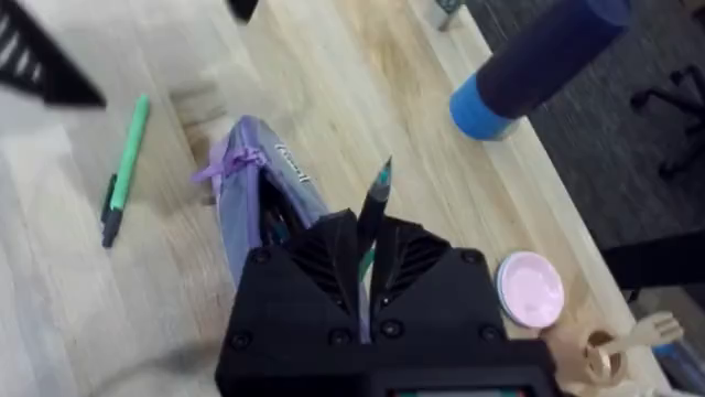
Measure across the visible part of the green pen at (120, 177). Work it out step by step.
Actual size: about 14.4 cm
Edge pixels: (103, 245), (143, 94)
Apparent size = sqrt((143 - 103)^2 + (245 - 94)^2) = 156 px
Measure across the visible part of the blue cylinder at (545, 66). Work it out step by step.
Actual size: about 6.6 cm
Edge pixels: (517, 34), (562, 85)
Apparent size = sqrt((562 - 517)^2 + (85 - 34)^2) = 68 px
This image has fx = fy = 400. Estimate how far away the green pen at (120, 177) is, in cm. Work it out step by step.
Depth = focal length * actual size / apparent size = 400 * 14.4 / 156 = 36.9 cm
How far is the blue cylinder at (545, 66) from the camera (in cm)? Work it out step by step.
Depth = focal length * actual size / apparent size = 400 * 6.6 / 68 = 38.8 cm
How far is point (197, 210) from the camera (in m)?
0.37
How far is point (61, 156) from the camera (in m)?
0.35
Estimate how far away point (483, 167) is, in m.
0.48
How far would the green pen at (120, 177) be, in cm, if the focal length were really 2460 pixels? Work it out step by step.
Depth = focal length * actual size / apparent size = 2460 * 14.4 / 156 = 227.1 cm
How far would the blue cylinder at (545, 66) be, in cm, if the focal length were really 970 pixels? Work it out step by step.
Depth = focal length * actual size / apparent size = 970 * 6.6 / 68 = 94.1 cm
